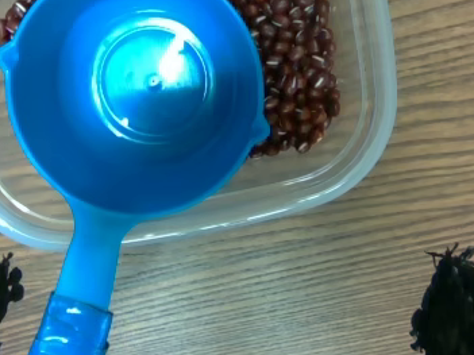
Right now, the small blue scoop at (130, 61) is 0.110 m from the gripper tips.
